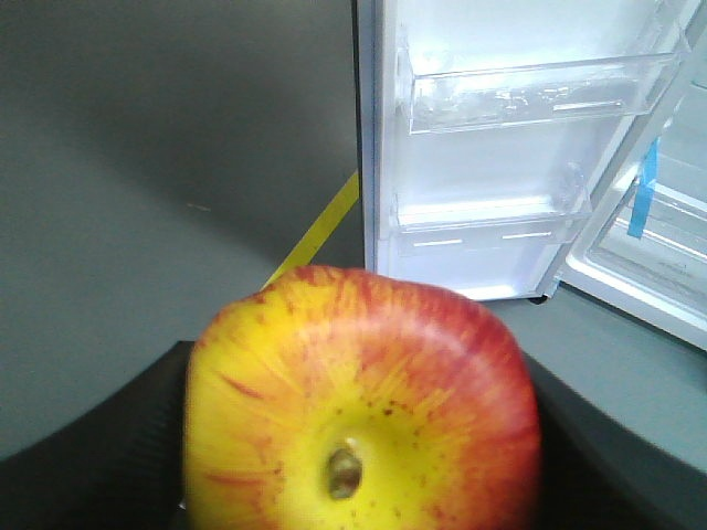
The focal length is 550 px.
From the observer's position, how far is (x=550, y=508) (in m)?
0.09

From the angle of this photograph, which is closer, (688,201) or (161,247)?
(688,201)

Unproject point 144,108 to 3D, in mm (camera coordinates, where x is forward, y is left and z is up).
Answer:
(1627, 629, 422)

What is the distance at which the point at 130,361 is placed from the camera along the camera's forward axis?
3.952 ft

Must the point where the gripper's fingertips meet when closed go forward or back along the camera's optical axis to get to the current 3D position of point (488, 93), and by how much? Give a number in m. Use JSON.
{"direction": "forward", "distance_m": 0.450}

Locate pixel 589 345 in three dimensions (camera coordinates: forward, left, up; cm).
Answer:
(117.5, -50.0, -20.4)

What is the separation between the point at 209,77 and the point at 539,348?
1.23 meters

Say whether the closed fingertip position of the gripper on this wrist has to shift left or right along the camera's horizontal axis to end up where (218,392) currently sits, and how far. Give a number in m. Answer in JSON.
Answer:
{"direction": "left", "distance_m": 0.019}

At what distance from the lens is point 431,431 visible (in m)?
0.08

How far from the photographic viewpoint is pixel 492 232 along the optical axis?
0.83 metres

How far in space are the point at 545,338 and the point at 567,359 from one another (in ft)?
0.20

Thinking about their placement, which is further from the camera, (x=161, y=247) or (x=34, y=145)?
(x=34, y=145)

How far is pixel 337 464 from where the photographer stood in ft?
0.28

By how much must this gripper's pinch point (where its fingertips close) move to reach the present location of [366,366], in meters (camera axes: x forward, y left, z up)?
(-0.030, -0.002, 0.011)

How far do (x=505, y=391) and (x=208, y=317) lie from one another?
4.019 ft

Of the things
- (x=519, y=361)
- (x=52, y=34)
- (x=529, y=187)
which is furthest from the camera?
(x=52, y=34)

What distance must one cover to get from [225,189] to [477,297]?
726 mm

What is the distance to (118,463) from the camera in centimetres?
7.1

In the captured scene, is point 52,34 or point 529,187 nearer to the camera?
point 529,187

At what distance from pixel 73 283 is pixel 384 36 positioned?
1086 mm

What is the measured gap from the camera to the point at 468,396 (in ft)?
0.26

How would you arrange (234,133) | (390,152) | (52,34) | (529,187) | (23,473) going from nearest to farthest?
(23,473), (390,152), (529,187), (234,133), (52,34)

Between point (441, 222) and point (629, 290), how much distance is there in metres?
0.55

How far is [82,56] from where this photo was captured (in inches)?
70.03

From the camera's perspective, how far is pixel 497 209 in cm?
85.5

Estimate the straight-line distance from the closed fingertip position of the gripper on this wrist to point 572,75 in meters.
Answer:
0.54

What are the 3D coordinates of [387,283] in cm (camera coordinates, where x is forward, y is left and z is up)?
(10.2, -0.6, -0.6)
